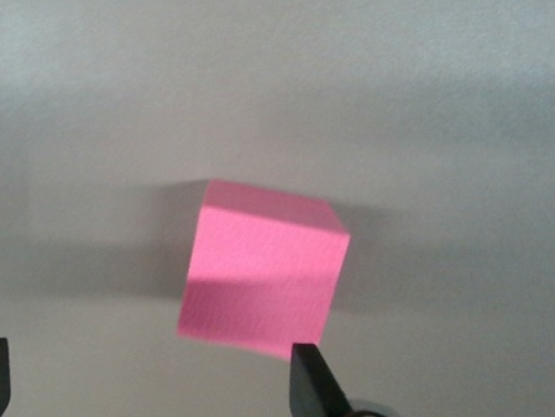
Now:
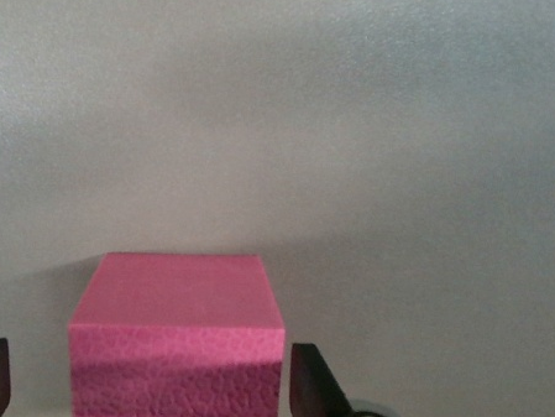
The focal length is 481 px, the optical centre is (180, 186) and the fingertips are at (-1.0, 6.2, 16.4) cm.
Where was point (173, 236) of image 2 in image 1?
[262, 177]
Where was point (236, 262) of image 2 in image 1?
[308, 206]
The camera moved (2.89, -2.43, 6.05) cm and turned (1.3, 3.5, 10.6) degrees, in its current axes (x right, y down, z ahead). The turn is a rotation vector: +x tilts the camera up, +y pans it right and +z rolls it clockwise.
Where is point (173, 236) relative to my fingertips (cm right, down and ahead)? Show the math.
Match in image 1: (262, 177)
Lens distortion: small
With the camera's turn undone = (262, 177) rotated by (-1.3, -3.5, -10.6) degrees = (230, 176)
Shift in y = 176 - 236 = -60 px
Pixels from centre = 176 - 186 = -10 px
Depth = (focal length * move down - pixels from centre * move ahead) / shift = (481 * (-2.43) - (-10) * 6.05) / (-60) = (-1168.83 - (-60.5)) / (-60) = -1108.33 / (-60) = 18.5 cm
Right of the camera = (x - centre x) * depth / focal length = (173 - 180) * 18.5 / 481 = -0.3 cm
Down from the camera = (y - centre y) * depth / focal length = (236 - 186) * 18.5 / 481 = 1.9 cm
Offset = (right, down, depth) - fingertips = (-0.3, 1.9, 18.5) - (-1.0, 6.2, 16.4) = (0.7, -4.3, 2.1) cm
Between the fingers? no
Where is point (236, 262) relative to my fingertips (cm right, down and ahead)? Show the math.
Match in image 1: (308, 206)
Lens distortion: small
With the camera's turn undone = (308, 206) rotated by (-1.3, -3.5, -10.6) degrees = (280, 196)
Shift in y = 196 - 262 = -66 px
Pixels from centre = 196 - 186 = 10 px
Depth = (focal length * move down - pixels from centre * move ahead) / shift = (481 * (-2.43) - 10 * 6.05) / (-66) = (-1168.83 - 60.5) / (-66) = -1229.33 / (-66) = 18.6 cm
Right of the camera = (x - centre x) * depth / focal length = (236 - 180) * 18.6 / 481 = 2.2 cm
Down from the camera = (y - centre y) * depth / focal length = (262 - 186) * 18.6 / 481 = 2.9 cm
Offset = (right, down, depth) - fingertips = (2.2, 2.9, 18.6) - (-1.0, 6.2, 16.4) = (3.2, -3.3, 2.2) cm
Between the fingers? no
